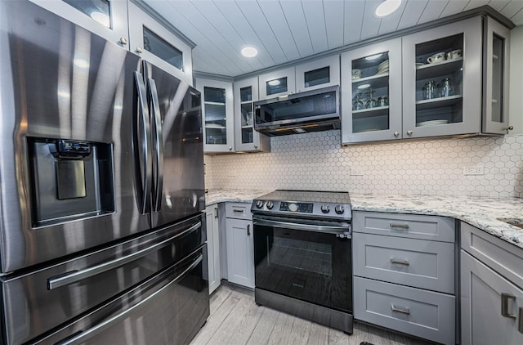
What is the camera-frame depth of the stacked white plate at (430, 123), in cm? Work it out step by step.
Opposite edges: (416, 124), (447, 121)
Real size across the line of sight ≈ 25.7 cm
Size in the image = sqrt((447 - 416)^2 + (124 - 121)^2) = 31 px
Focal length ≈ 200 px
Depth = focal length * real size / size in the image = 200 * 25.7 / 31 = 165.8 cm
